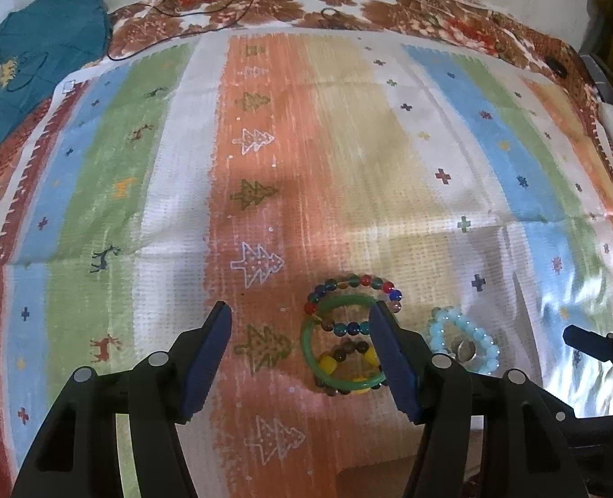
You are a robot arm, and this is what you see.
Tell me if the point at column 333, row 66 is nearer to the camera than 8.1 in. no
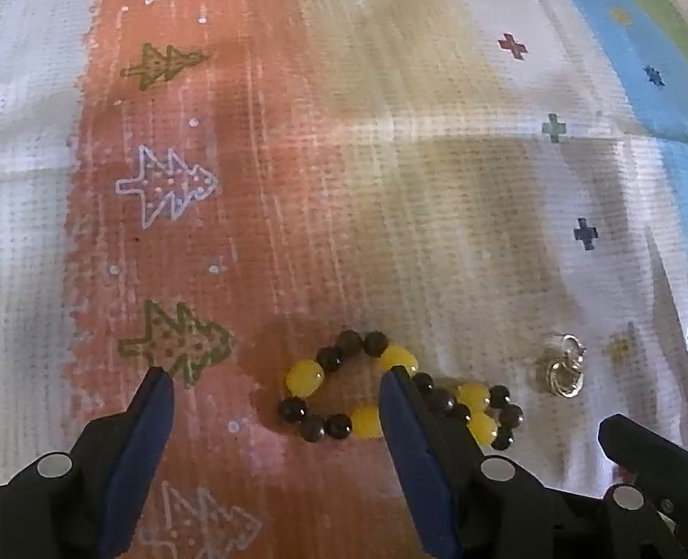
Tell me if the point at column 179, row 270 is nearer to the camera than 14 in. yes
